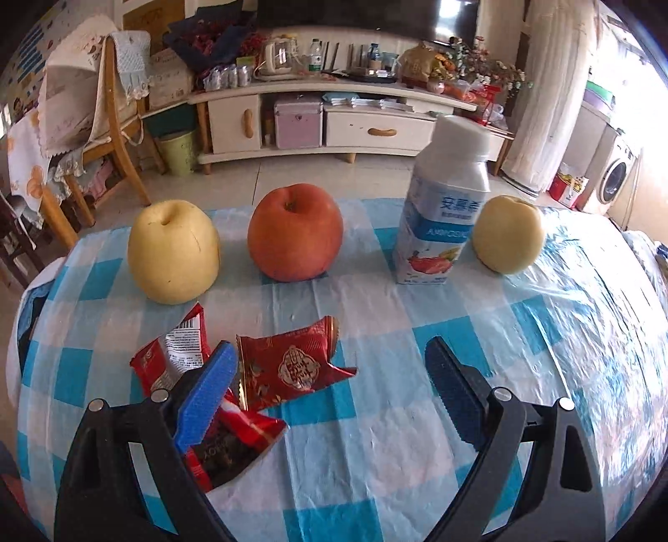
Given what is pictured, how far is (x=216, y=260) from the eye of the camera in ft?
0.60

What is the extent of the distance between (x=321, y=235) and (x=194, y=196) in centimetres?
113.7

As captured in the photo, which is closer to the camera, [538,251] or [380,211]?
[538,251]

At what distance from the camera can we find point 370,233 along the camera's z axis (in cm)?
25.2

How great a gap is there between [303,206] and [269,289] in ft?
0.24

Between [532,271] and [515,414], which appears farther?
[532,271]

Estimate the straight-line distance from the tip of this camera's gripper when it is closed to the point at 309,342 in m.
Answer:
0.02

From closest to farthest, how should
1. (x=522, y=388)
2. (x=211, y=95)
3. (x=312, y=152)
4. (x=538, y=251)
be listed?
1. (x=522, y=388)
2. (x=538, y=251)
3. (x=211, y=95)
4. (x=312, y=152)

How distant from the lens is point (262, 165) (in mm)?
1236

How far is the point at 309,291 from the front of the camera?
0.20 metres

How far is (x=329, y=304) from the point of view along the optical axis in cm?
19.7

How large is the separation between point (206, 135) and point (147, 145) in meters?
0.40

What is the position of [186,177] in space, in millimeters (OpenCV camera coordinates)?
(-781, -516, 1171)

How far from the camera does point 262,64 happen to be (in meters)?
0.85

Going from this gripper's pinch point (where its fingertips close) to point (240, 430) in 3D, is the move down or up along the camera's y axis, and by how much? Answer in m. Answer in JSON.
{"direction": "down", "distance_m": 0.048}

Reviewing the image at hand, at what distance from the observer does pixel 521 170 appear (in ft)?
3.94

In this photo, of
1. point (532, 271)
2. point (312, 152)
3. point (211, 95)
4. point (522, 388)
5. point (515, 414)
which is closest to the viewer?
point (515, 414)

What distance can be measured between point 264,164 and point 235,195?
303 mm

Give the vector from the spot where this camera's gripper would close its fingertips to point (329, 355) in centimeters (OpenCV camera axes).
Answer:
(0.0, 1.3, 1.2)

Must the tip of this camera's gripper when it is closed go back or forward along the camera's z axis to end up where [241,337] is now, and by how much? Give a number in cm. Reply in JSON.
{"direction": "forward", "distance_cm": 2.9}

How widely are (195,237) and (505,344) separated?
25.8 cm

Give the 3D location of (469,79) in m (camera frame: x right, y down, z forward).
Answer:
(0.800, -1.109, 0.987)

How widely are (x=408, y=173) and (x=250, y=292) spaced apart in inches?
50.26

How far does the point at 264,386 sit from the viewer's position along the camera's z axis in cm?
13.8

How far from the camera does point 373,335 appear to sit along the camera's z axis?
182 mm

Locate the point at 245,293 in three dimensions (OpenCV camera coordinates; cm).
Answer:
(-6.9, 1.7, 20.0)

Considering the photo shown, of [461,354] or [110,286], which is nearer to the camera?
[461,354]
